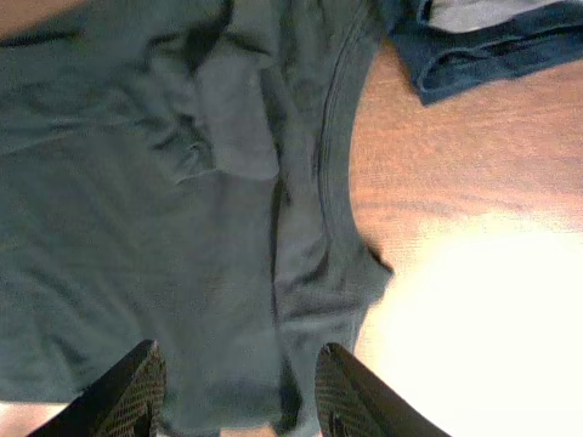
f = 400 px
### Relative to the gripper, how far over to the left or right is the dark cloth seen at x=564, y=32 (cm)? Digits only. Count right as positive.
20.5

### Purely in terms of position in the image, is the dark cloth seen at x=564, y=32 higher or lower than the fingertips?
Higher

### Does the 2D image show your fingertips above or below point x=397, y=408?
Above

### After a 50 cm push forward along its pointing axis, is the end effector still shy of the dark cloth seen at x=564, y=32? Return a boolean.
False

